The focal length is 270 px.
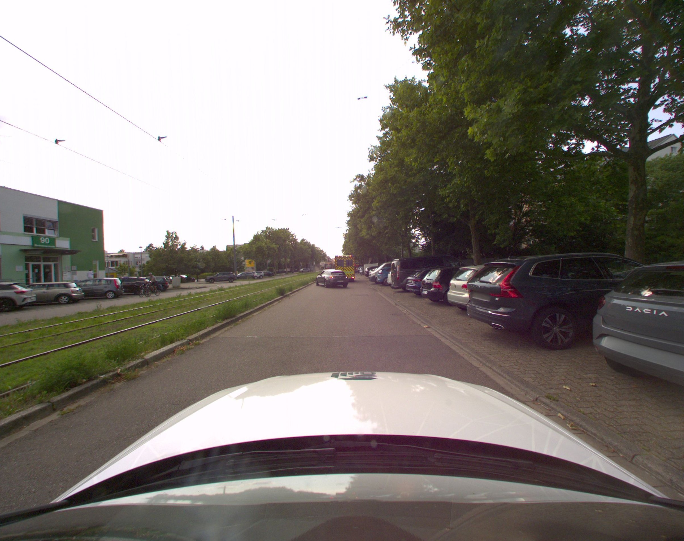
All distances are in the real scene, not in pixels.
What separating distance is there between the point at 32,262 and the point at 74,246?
14.0ft

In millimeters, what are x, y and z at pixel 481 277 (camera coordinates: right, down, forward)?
(3070, 137, 5951)

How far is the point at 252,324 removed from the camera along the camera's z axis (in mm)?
7727

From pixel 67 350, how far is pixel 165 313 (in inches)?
195

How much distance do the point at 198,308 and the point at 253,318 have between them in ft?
14.0

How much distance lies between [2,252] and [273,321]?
31.5m

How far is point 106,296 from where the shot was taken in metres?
20.7

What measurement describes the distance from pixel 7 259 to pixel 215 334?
103ft

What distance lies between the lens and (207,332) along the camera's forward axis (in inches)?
258

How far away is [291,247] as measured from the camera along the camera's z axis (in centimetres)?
7855

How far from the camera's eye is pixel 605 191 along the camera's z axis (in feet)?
43.1

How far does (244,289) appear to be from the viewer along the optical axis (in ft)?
68.9

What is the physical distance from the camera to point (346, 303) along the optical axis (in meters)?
12.0

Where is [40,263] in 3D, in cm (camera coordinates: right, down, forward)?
(-2900, -72, 2725)

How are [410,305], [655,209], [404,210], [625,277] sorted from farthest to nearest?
[655,209], [404,210], [410,305], [625,277]

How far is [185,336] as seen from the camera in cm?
589

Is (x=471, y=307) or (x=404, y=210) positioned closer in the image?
(x=471, y=307)

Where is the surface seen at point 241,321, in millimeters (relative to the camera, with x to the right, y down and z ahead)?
(-2957, 1482, 8217)

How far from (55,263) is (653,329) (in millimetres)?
41437

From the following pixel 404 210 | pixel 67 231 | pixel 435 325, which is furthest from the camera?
pixel 67 231

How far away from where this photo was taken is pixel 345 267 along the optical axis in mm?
29918

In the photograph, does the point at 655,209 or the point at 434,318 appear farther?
the point at 655,209

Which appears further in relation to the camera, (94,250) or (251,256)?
(251,256)
